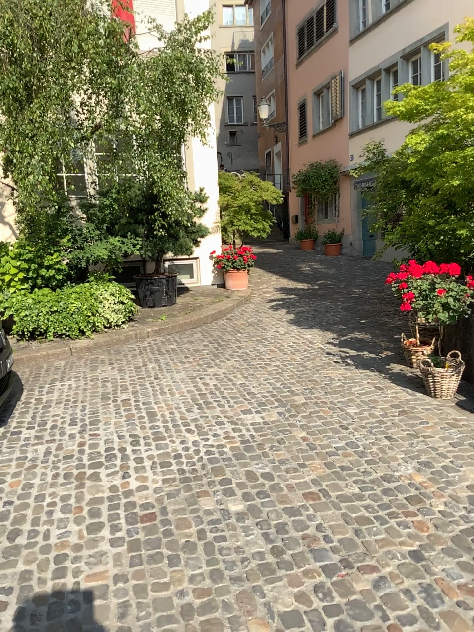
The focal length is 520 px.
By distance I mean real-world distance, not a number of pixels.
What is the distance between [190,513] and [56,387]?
2697 mm

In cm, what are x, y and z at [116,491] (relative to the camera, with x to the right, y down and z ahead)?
(-69, 100, 297)

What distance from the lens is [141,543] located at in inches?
98.1

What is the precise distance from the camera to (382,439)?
11.7 ft

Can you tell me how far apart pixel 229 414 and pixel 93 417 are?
1069 millimetres

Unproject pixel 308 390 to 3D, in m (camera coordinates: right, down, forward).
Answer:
(0.62, 0.67, 4.60)

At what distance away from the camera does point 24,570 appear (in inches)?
91.7

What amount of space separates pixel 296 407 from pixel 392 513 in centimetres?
159

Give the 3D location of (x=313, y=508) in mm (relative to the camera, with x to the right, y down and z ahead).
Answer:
(395, 1016, 2742)

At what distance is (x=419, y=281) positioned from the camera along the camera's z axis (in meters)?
4.35

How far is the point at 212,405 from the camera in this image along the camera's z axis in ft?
14.2

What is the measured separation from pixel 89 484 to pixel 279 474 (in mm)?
1118

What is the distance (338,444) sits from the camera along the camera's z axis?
3506 millimetres

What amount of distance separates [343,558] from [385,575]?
0.64 feet

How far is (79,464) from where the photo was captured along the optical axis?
10.9 feet

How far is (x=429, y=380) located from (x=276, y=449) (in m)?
1.65

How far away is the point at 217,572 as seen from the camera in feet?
7.45

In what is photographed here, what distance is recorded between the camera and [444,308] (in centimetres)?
448
